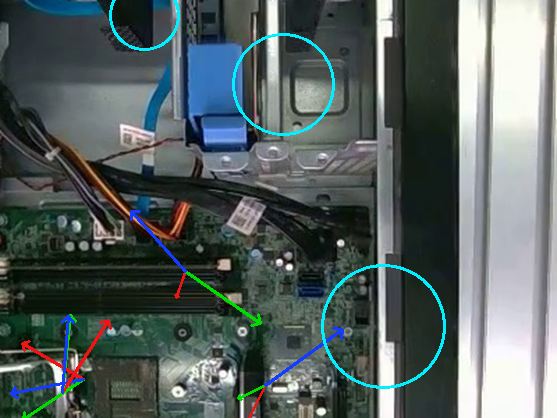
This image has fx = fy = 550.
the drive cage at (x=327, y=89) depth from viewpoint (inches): 14.6
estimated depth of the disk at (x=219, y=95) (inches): 8.4
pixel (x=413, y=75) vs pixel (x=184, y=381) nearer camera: pixel (x=413, y=75)
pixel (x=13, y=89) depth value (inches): 14.7
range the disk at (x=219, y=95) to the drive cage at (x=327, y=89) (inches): 6.7
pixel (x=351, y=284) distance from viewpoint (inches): 13.9
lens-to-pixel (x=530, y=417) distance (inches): 14.6
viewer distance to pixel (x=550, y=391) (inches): 14.6
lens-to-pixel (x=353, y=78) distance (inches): 14.6
